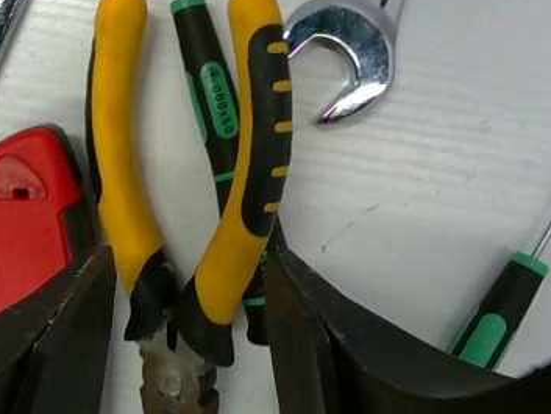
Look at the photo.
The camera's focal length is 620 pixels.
The estimated depth of pixel (28, 157) from the camera is 149 millimeters.
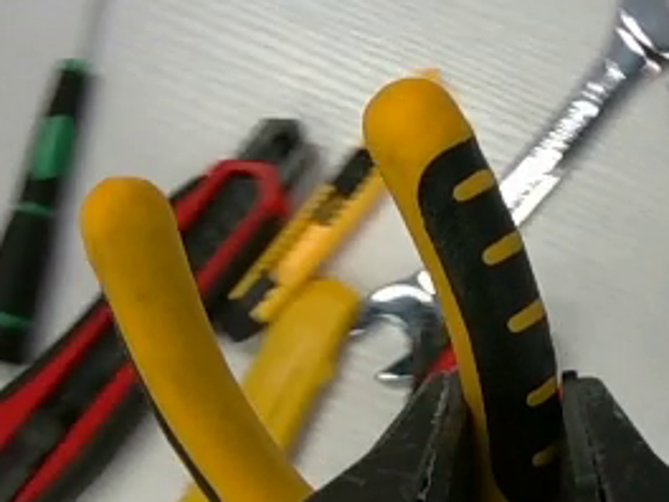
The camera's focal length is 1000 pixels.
The estimated depth of pixel (546, 455) from the camera is 128 millimeters.
